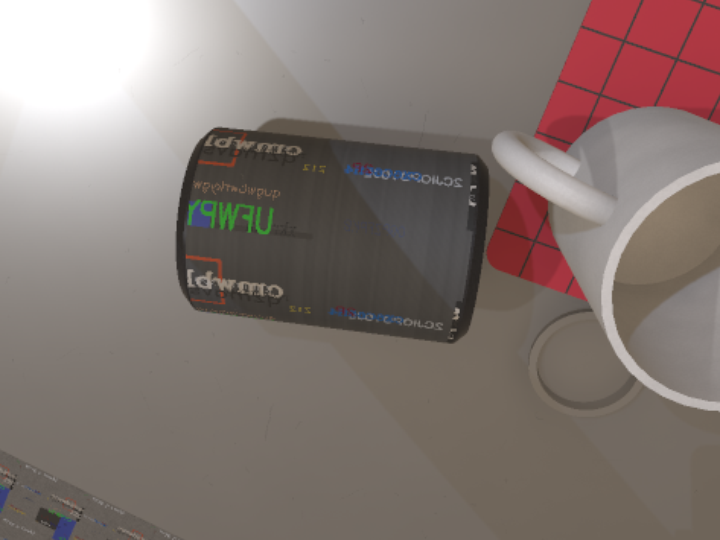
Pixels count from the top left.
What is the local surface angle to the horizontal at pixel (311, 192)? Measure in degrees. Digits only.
38
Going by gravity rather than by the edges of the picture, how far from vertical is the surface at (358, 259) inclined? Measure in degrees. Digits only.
85
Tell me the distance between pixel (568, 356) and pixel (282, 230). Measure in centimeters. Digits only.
16
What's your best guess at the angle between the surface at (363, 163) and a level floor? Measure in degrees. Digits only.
63
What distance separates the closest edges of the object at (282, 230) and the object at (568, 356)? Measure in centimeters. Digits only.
4
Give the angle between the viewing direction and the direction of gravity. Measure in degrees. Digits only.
19
